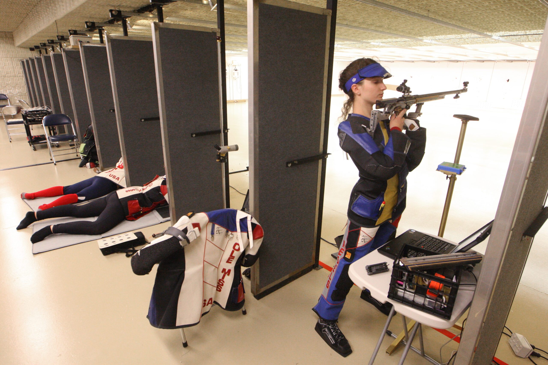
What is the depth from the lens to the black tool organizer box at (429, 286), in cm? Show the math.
Opposite edges: (392, 269), (457, 291)
True span parallel to the image plane: about 22.5 cm
Apparent span = sqrt((457 - 392)^2 + (291 - 269)^2) = 69 px
Focal length: about 290 px
Distance from the camera = focal length * true span / apparent span = 290 * 22.5 / 69 = 94.6 cm
